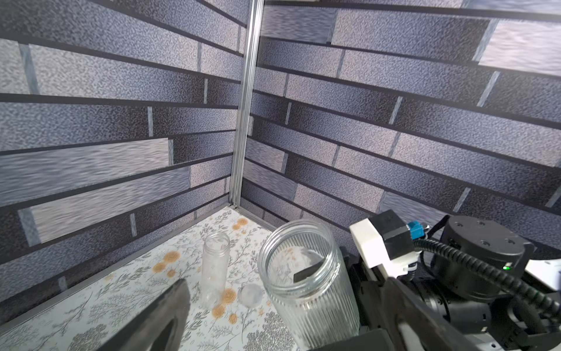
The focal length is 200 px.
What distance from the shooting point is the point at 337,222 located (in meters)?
0.713

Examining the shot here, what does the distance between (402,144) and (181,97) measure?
64.1cm

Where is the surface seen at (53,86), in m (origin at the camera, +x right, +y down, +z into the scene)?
(-0.405, -0.144, 0.346)

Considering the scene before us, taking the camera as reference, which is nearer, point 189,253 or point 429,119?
point 429,119

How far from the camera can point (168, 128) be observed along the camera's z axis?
0.556 m

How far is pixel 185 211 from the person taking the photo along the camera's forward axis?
0.706 m

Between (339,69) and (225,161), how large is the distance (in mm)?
524

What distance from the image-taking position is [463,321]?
195mm

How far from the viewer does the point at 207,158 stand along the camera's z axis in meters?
0.722

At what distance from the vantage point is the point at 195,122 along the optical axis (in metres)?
0.628

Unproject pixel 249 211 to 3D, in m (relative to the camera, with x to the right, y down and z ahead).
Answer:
(-0.156, 0.163, 0.921)

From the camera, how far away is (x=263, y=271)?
0.175m

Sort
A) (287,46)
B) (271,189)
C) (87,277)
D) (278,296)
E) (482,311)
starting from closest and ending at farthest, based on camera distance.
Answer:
(278,296)
(482,311)
(87,277)
(287,46)
(271,189)

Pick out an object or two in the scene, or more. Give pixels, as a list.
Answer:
- small clear cap [250,295]

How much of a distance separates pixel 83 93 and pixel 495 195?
94.7 cm

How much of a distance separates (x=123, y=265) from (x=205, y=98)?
494mm

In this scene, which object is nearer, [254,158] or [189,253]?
[189,253]

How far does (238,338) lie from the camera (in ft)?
1.394
